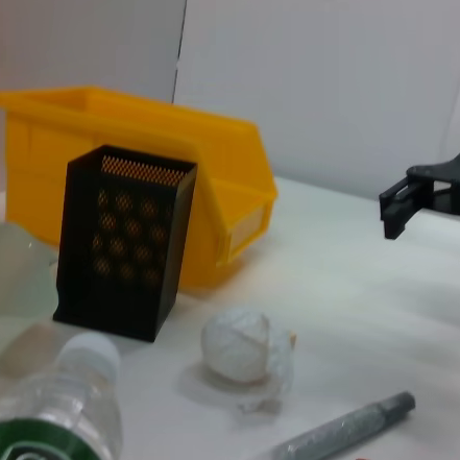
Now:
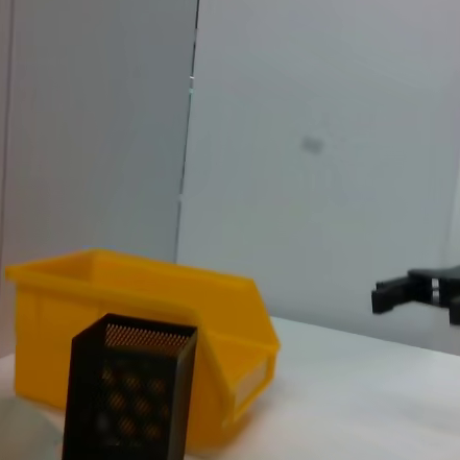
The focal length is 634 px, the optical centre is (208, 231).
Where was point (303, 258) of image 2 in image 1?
[304, 115]
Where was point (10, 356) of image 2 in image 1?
[2, 193]
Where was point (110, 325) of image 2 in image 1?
[106, 157]
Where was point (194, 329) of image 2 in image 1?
[194, 164]
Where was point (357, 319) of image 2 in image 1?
[352, 179]
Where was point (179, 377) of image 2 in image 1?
[178, 209]
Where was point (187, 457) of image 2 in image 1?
[179, 294]
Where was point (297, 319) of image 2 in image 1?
[293, 179]
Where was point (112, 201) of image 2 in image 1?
[107, 39]
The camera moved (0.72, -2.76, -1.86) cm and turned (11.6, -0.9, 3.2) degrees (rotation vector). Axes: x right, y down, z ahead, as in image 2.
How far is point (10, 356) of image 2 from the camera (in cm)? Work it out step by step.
Same point in image 1: (2, 193)
Lens distortion: small
Without the rotation = (2, 193) rotated by (-11.6, 0.9, -3.2) degrees = (13, 333)
Disparity in y = 333 - 356 = -23 px
Pixels from centre = 333 - 231 = 102 px
Depth = (focal length · move down - pixels from centre · move ahead) / disparity = (634 · (-2.76) - 102 · (-1.86)) / (-23) = (-1749.84 - (-189.72)) / (-23) = -1560.12 / (-23) = 67.8 cm
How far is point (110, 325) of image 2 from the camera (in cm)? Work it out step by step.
Same point in image 1: (106, 157)
Lens distortion: small
Without the rotation = (106, 157) rotated by (-11.6, 0.9, -3.2) degrees = (116, 291)
Disparity in y = 291 - 325 = -34 px
Pixels from centre = 291 - 231 = 60 px
Depth = (focal length · move down - pixels from centre · move ahead) / disparity = (634 · (-2.76) - 60 · (-1.86)) / (-34) = (-1749.84 - (-111.6)) / (-34) = -1638.24 / (-34) = 48.2 cm
